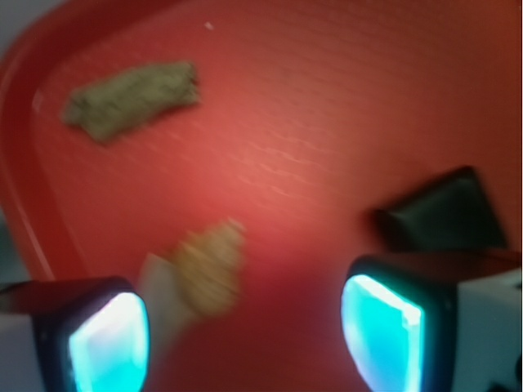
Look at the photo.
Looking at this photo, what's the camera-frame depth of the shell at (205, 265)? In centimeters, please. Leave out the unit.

9.8

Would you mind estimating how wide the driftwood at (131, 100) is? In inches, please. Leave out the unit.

0.9

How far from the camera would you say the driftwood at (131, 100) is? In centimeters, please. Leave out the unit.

11.9

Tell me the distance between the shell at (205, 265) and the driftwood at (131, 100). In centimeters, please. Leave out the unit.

8.1

